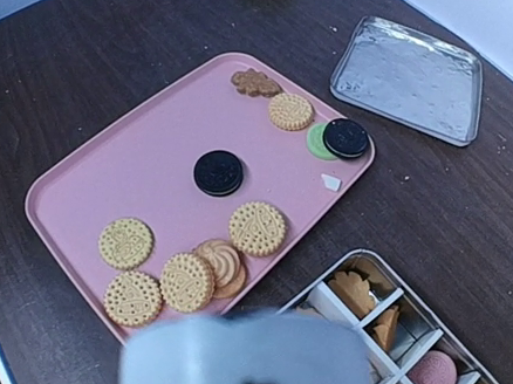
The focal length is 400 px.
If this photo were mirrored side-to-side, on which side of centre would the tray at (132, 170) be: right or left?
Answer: Right.
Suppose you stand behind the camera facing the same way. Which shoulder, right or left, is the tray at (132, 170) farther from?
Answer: Right.
